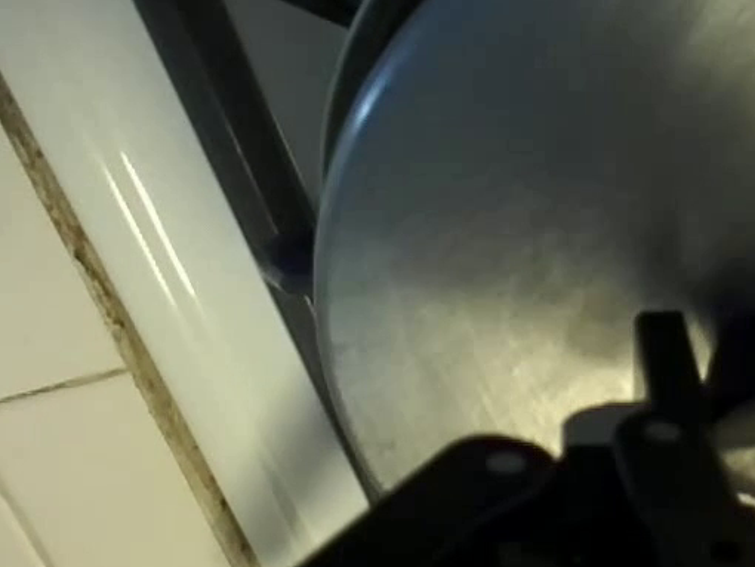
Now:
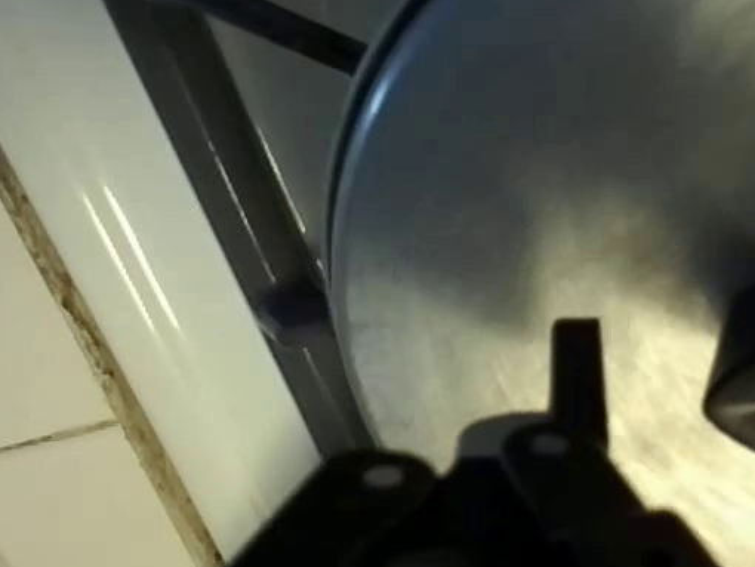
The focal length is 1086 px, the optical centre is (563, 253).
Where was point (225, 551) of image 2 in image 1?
[233, 500]
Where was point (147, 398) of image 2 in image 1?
[156, 349]
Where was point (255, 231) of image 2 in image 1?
[258, 183]
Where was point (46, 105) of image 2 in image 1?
[60, 62]
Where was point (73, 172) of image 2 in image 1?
[85, 127]
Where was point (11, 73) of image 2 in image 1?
[26, 31]
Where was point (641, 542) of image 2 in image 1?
on the gripper
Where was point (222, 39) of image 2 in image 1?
out of view
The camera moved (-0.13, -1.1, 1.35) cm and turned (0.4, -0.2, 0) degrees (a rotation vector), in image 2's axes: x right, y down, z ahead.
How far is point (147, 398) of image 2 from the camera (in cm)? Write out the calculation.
In image 1: (156, 349)
Lens distortion: small
With the camera's turn undone = (156, 349) rotated by (-0.4, 0.2, 0) degrees = (160, 357)
Disparity in y = 357 - 398 = -41 px
Pixels from centre = 357 - 253 = 104 px
Depth = (focal length · move down - pixels from centre · move ahead) / disparity = (1086 · (-1.1) - 104 · 1.35) / (-41) = (-1194.6 - 140.4) / (-41) = -1335 / (-41) = 32.6 cm
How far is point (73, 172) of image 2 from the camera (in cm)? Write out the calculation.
In image 1: (85, 127)
Lens distortion: small
With the camera's turn undone = (85, 127) rotated by (-0.4, 0.2, 0) degrees = (90, 135)
Disparity in y = 135 - 172 = -37 px
Pixels from centre = 135 - 253 = -118 px
Depth = (focal length · move down - pixels from centre · move ahead) / disparity = (1086 · (-1.1) - (-118) · 1.35) / (-37) = (-1194.6 - (-159.3)) / (-37) = -1035.3 / (-37) = 28.0 cm
